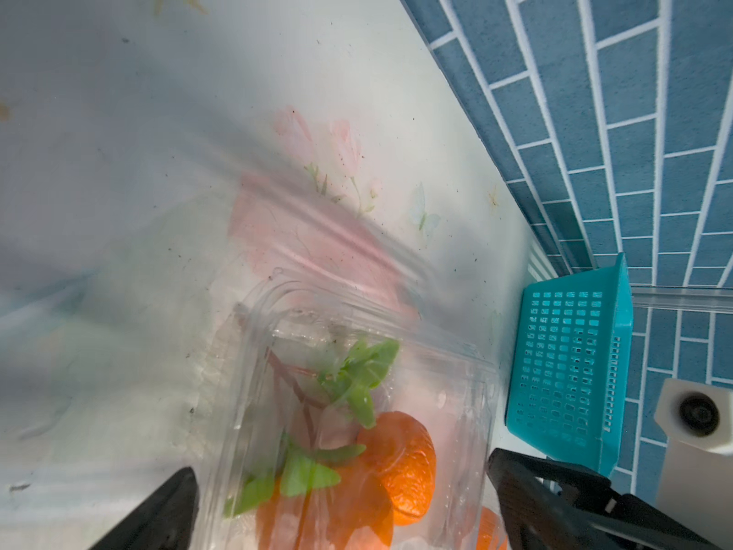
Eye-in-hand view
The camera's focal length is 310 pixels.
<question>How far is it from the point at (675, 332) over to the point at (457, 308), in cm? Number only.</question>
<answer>60.5</answer>
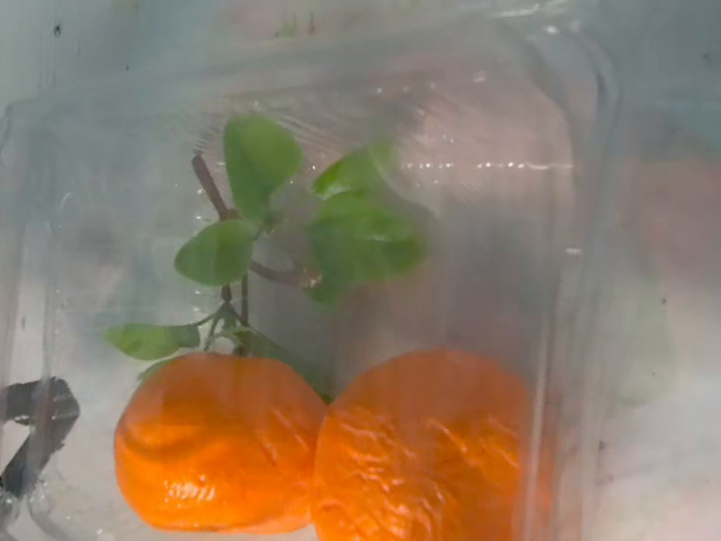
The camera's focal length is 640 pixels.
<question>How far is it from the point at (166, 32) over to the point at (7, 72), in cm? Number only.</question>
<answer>13.0</answer>
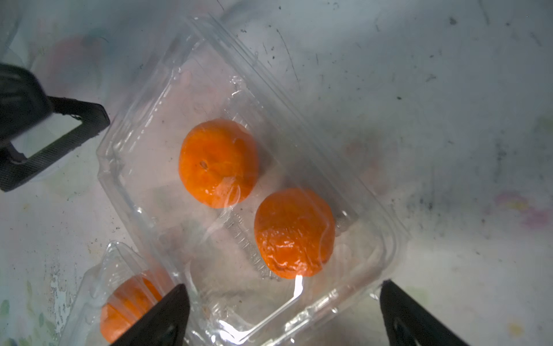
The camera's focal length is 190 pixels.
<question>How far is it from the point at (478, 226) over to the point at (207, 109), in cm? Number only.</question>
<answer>22.8</answer>
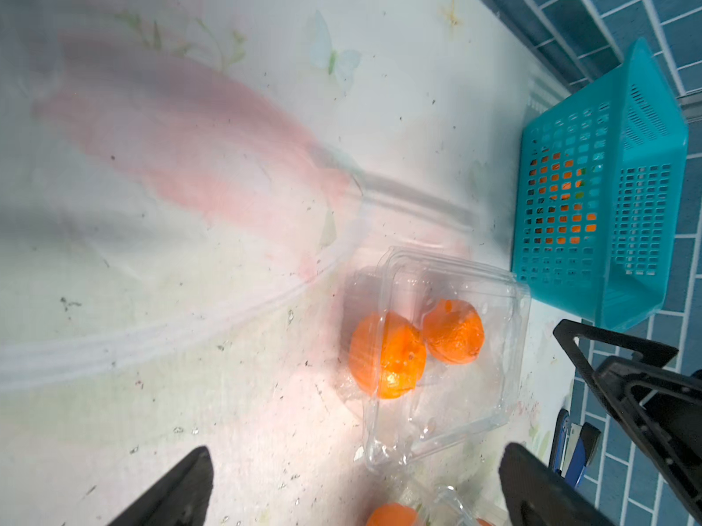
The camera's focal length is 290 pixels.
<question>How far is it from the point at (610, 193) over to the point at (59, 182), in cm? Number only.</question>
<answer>40.7</answer>
